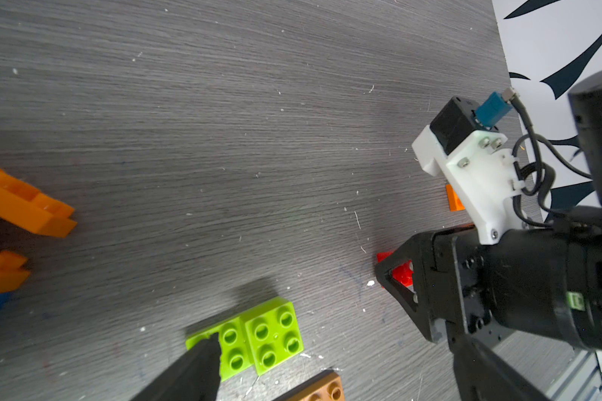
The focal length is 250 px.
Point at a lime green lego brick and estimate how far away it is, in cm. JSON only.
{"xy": [270, 320], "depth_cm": 15.9}
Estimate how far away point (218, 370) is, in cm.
9.8
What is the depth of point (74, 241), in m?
0.141
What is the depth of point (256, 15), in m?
0.220
